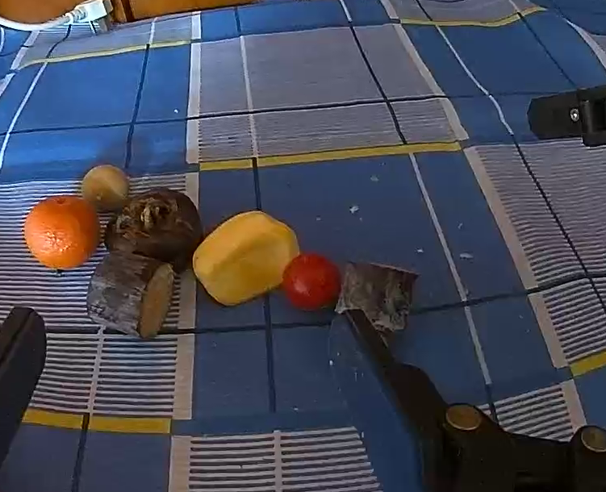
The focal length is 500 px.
Question: From the camera's point of view, is the spot at 505,389 more than 10cm away? Answer yes or no.
Answer: Yes.

Question: the depth at the spot at 355,98, in cm? A rough figure will do. Answer in a sentence.
Answer: The distance from the camera to the spot at 355,98 is 33cm.

Question: Checking: how far is the spot at 382,208 from my camera right now, in cm? A rough figure will do. Answer in a sentence.
Answer: Seen from the camera, the spot at 382,208 lies at a depth of 27cm.

Question: Depth of the spot at 275,49 from the viewer, in cm? A rough figure will do. Answer in a sentence.
Answer: Looking through the camera, the spot at 275,49 is about 37cm away.

Question: Which is closer to the camera if you compare the spot at 472,203 and the spot at 388,446? Answer in a sentence.
Answer: Of the spot at 472,203 and the spot at 388,446, the lower depth value goes to the spot at 388,446.

